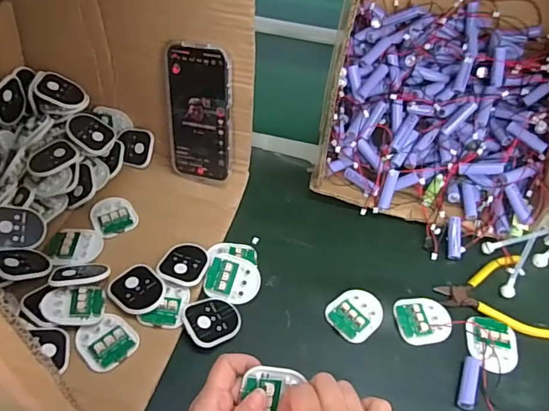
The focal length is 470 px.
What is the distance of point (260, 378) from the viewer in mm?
380

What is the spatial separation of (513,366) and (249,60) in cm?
41.8

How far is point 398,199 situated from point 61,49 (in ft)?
1.518

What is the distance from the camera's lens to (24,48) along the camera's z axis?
1.885 ft

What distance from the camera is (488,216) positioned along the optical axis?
58.6 cm

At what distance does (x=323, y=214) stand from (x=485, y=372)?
24.6 centimetres

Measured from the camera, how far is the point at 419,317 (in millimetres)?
492

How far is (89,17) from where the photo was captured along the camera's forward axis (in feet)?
1.761

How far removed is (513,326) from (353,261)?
178mm

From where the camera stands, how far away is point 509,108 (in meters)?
0.599

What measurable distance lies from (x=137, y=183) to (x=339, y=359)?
32.3cm

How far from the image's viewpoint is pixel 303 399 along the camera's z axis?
348 millimetres

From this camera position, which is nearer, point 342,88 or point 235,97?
point 235,97

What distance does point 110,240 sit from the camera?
0.525 meters

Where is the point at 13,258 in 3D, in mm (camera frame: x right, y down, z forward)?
(-268, 55, 471)

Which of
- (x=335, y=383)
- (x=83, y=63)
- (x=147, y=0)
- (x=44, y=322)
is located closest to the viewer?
(x=335, y=383)

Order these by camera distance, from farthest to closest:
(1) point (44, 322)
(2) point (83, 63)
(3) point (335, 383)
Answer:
(2) point (83, 63)
(1) point (44, 322)
(3) point (335, 383)

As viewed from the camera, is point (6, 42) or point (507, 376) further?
point (6, 42)

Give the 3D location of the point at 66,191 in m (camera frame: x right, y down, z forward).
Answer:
(-0.247, -0.017, 0.546)

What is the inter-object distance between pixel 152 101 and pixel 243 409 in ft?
1.277

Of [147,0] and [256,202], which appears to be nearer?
[147,0]

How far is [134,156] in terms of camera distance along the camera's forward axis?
607 millimetres

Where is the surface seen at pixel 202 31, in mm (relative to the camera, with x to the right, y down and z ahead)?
(-78, -190, 505)
